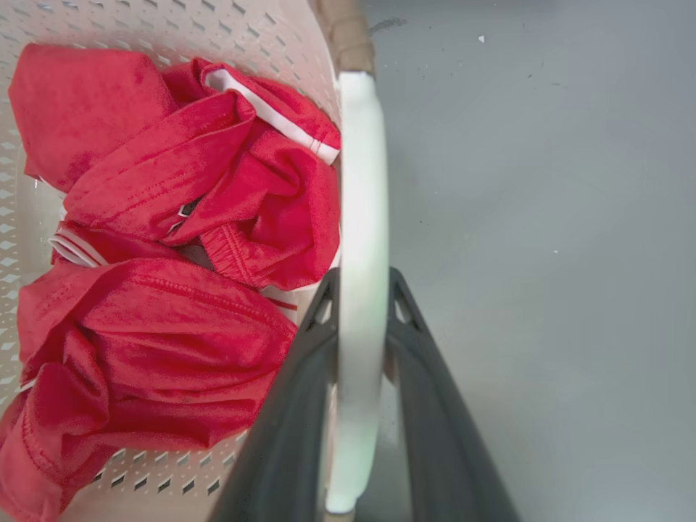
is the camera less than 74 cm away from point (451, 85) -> yes
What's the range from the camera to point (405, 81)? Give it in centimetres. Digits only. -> 36.6
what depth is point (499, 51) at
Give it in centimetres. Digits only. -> 34.7
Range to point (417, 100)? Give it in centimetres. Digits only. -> 36.3
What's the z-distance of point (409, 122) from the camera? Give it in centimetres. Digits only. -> 36.3
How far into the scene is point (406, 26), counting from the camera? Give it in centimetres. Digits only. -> 36.1
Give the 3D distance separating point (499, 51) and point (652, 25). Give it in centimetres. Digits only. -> 14.2
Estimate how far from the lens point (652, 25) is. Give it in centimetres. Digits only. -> 31.7
